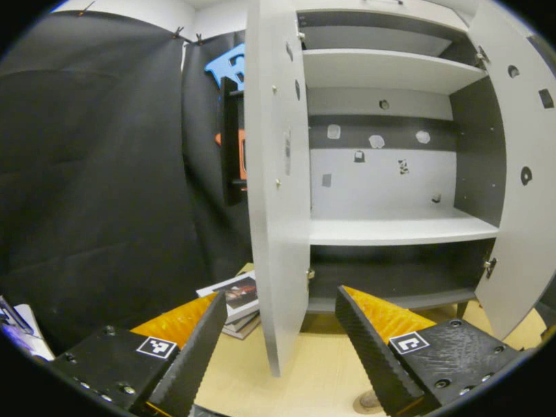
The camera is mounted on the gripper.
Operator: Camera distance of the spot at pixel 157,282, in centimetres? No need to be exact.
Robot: 79cm
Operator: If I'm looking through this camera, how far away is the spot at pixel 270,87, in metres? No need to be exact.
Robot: 0.16m
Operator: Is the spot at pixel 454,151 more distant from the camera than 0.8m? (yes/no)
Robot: No
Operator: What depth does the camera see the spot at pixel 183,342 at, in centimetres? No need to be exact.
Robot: 8cm
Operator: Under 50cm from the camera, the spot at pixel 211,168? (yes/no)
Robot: No
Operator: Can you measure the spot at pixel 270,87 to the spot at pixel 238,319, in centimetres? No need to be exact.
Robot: 60cm
